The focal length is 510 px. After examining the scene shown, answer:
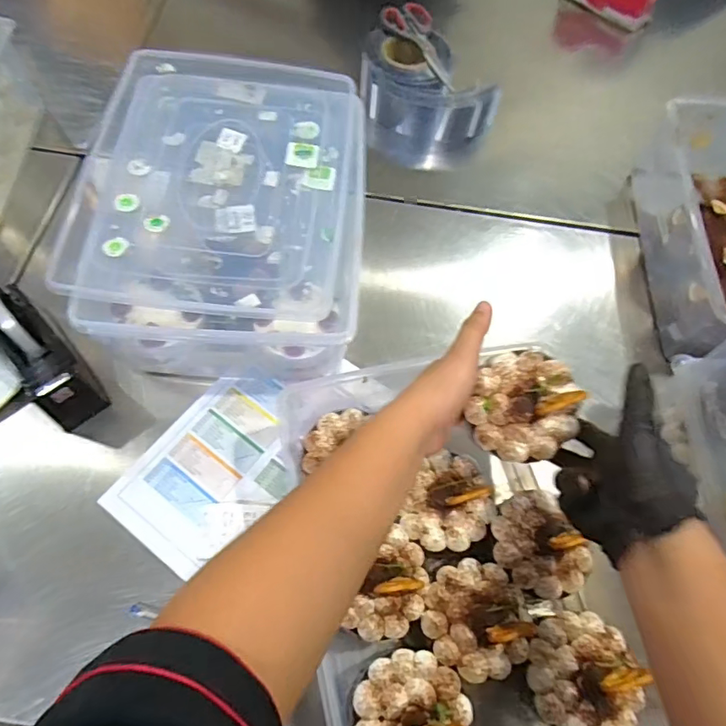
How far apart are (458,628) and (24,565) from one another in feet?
1.473

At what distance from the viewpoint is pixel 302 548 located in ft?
0.984

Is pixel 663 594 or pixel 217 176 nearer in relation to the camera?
pixel 663 594

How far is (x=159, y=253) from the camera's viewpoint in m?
0.532

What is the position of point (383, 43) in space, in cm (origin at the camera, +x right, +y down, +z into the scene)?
(3.3, -50.5, 80.5)

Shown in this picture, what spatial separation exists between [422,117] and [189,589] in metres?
0.795

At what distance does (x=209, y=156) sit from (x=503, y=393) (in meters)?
0.423

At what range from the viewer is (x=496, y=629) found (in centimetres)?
43.1

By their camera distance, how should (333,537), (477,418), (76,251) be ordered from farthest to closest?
(76,251)
(477,418)
(333,537)

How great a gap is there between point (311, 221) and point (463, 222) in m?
0.288

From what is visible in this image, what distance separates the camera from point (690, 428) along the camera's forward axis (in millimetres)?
495

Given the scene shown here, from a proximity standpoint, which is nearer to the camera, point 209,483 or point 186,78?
point 209,483

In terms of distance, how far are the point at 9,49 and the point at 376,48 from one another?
53.0cm

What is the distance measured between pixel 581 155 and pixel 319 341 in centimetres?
61.9

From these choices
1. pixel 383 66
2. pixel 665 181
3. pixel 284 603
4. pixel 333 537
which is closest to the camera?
pixel 284 603

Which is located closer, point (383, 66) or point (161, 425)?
point (161, 425)

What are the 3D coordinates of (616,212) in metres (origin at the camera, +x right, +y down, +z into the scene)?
(0.380, -0.226, 0.764)

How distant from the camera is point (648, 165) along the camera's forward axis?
28.28 inches

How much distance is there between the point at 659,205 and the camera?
0.682m

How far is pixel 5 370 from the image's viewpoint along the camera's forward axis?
58.5 cm

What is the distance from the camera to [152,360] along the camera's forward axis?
58.4 centimetres

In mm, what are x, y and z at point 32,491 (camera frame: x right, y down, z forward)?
(-361, 141, 557)

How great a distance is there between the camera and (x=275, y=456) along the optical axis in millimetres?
574
